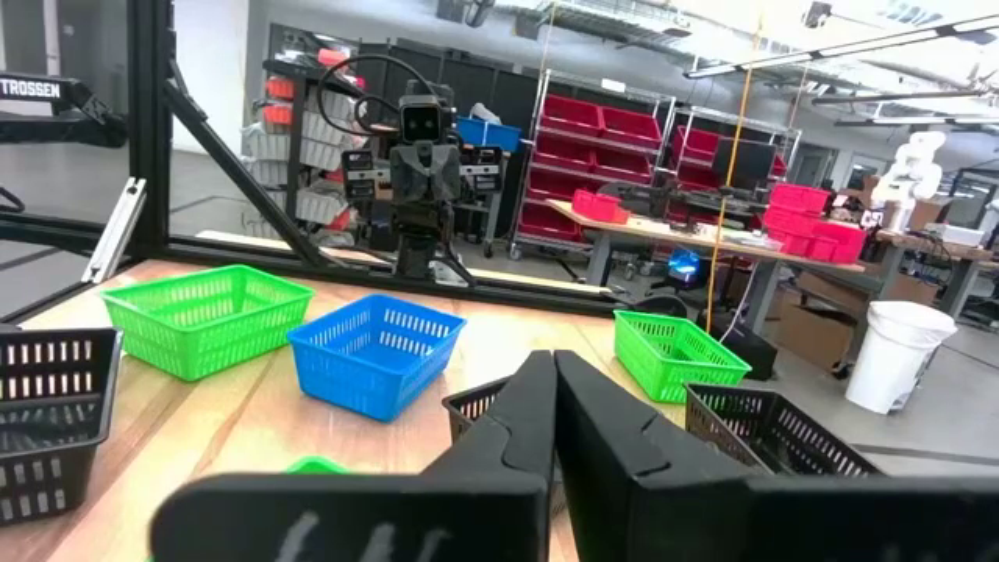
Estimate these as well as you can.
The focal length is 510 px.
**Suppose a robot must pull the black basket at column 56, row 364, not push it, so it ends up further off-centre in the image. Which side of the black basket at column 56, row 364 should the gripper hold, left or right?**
left

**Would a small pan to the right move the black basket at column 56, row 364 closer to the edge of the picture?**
yes

